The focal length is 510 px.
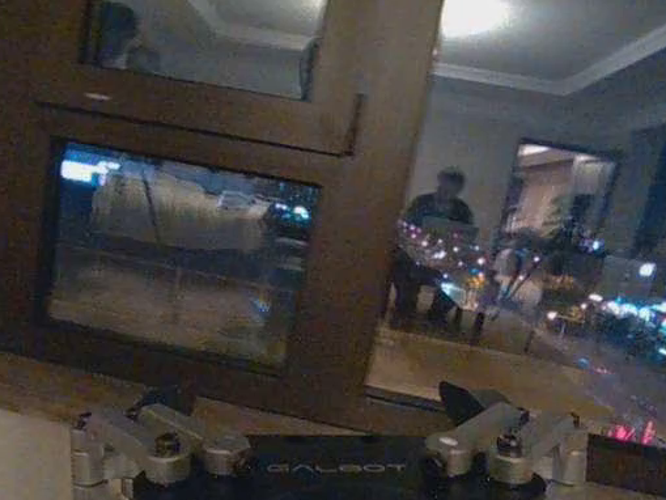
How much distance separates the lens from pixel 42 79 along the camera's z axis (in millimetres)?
946

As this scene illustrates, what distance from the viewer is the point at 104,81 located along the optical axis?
943 mm

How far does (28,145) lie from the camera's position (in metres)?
0.964

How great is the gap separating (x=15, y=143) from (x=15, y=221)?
0.155 meters

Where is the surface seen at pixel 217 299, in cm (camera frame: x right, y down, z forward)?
(-23.5, 10.1, 102.9)

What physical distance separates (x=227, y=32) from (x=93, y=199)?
16.54 inches

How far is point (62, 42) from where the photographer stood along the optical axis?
939 mm

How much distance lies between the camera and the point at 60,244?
3.347 feet

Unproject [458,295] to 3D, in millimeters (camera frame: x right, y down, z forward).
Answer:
(212, 78, 886)

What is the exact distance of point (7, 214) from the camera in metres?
0.978

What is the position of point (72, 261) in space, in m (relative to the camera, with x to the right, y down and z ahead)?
(-0.540, 0.023, 1.023)

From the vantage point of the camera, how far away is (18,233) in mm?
986

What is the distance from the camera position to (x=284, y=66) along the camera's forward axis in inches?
37.39

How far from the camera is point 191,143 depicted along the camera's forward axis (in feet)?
3.179
